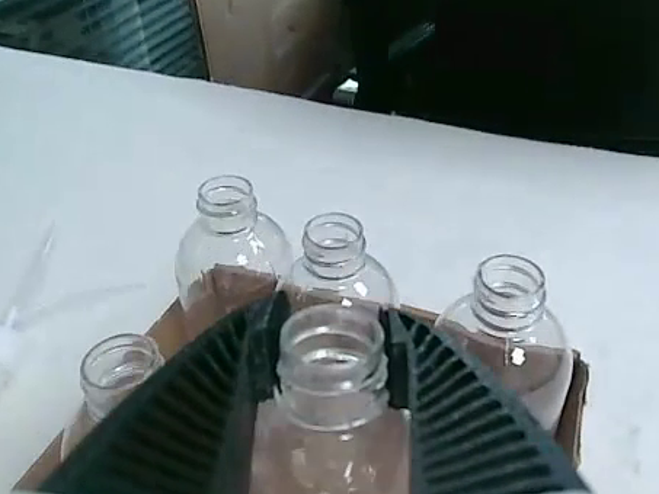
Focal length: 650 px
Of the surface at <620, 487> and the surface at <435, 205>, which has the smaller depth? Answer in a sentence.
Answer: Measured from the camera, the closer of the surface at <620, 487> and the surface at <435, 205> is the surface at <620, 487>.
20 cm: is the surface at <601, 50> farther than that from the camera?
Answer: Yes.
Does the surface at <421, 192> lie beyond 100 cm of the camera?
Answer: No.
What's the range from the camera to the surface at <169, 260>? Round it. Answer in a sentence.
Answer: From the lens, the surface at <169, 260> is about 38 cm away.
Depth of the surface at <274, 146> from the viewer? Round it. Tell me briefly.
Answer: The scene depth at the surface at <274, 146> is 46 cm.
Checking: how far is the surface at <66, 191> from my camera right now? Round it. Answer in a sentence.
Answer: From where the picture was taken, the surface at <66, 191> is about 44 cm away.
